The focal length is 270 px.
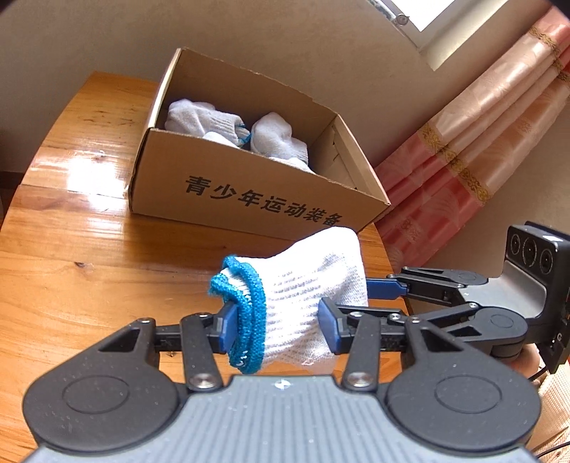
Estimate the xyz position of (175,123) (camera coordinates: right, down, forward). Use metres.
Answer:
(-0.134, -0.147, 0.293)

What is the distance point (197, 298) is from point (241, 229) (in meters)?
0.10

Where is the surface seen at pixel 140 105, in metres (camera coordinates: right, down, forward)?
(-0.220, -0.210, 0.333)

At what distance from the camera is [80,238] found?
0.20 metres

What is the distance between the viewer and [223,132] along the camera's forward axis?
326 mm

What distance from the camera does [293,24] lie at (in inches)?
18.38

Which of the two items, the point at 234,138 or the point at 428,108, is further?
the point at 428,108

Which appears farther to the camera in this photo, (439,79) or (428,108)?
(428,108)

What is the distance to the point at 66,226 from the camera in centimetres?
19.4

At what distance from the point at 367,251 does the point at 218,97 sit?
1.156 feet

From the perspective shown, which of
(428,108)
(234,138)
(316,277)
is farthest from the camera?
(428,108)

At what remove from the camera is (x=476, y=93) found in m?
0.61

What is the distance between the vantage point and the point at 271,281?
0.485 feet

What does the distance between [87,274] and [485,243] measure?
1422 millimetres

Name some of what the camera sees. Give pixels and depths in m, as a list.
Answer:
- white knit work glove (303,289): 0.155 m
- cardboard box (249,199): 0.266 m
- wooden table (89,256): 0.197 m

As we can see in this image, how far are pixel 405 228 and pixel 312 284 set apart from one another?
102.2cm

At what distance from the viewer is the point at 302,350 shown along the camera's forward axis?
0.15 metres

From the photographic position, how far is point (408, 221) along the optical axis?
40.47 inches
